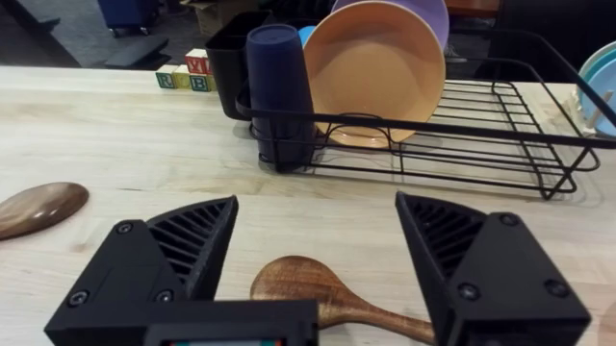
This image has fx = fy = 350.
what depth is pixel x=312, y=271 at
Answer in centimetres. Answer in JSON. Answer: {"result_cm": 31.2}
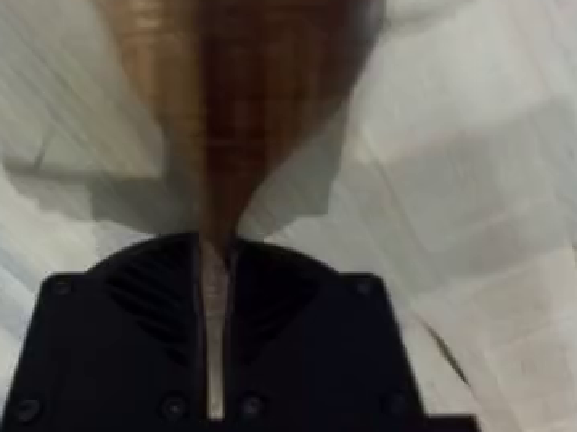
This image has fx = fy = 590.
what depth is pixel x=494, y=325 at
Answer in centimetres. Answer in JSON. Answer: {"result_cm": 25.6}
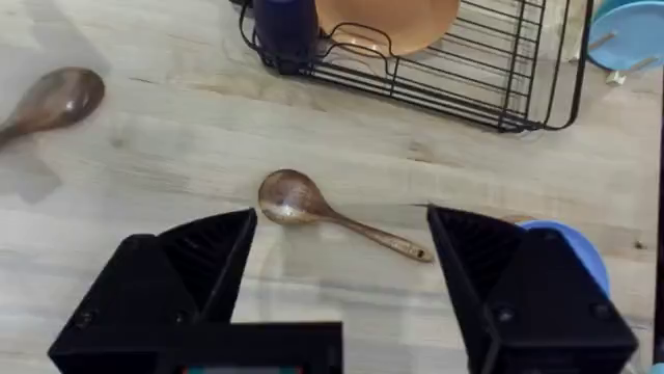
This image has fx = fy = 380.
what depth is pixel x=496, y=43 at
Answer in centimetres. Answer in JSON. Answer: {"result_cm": 55.0}
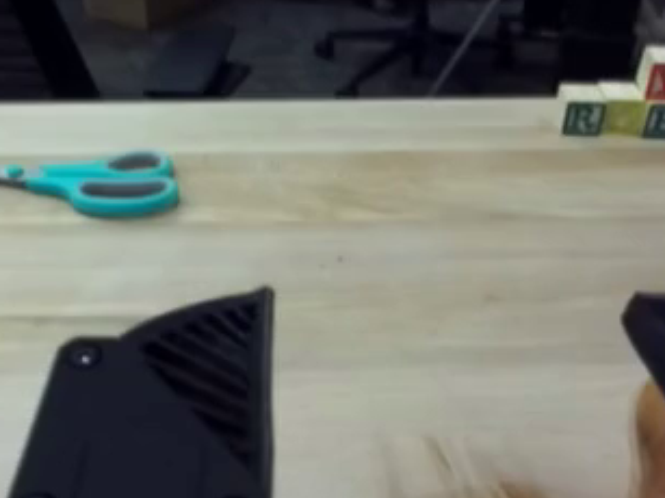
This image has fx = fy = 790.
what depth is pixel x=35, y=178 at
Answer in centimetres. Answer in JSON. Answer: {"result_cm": 53.4}
